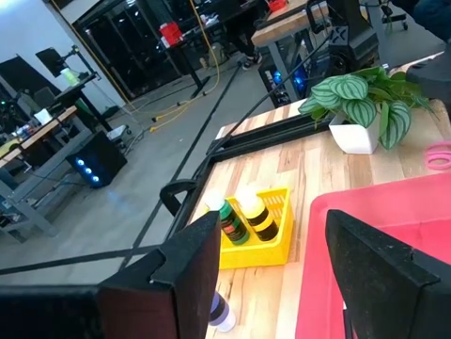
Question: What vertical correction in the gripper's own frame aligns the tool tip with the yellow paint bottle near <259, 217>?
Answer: It's 15.0cm down.

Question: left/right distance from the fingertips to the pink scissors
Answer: 27.8cm to the right, more or less.

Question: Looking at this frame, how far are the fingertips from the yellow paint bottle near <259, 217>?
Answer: 32.4cm.

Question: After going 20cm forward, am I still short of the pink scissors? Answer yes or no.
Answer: Yes

